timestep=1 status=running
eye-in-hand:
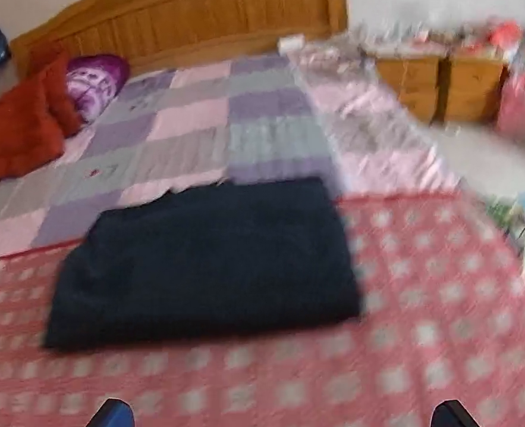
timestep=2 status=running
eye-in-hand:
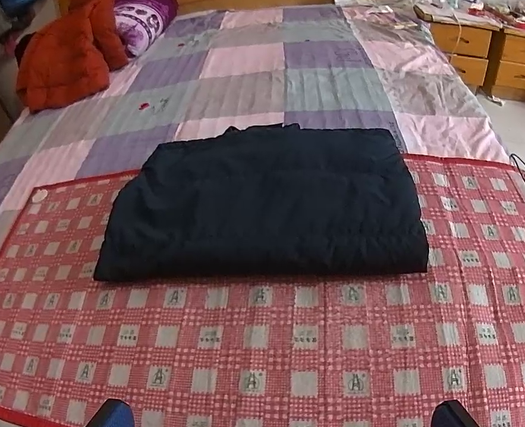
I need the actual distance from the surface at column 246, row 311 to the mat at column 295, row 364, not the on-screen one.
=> 0.4 feet
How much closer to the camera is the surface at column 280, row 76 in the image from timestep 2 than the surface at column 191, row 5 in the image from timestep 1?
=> 2.0 feet
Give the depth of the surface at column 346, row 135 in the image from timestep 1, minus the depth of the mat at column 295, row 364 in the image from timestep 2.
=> 2.2 feet
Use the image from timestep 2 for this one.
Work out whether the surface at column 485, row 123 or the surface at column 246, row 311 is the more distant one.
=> the surface at column 485, row 123
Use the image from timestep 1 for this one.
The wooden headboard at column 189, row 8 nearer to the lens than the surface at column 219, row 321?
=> no
